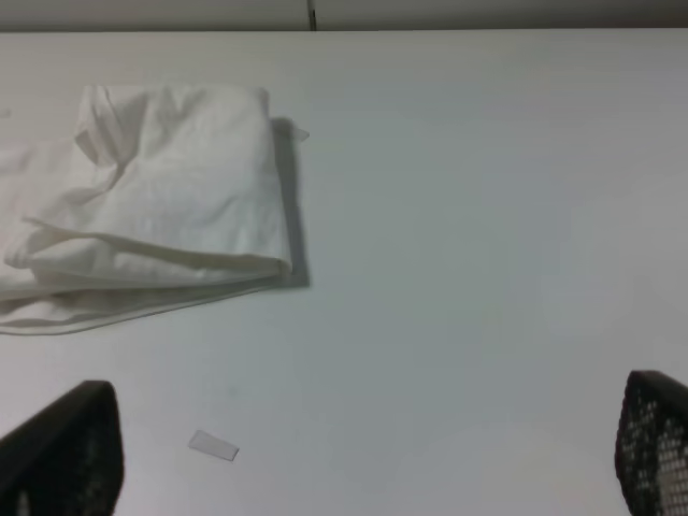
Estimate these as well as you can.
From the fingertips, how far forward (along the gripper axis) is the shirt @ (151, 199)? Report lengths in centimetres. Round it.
34 centimeters.
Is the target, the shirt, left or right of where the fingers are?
Left.
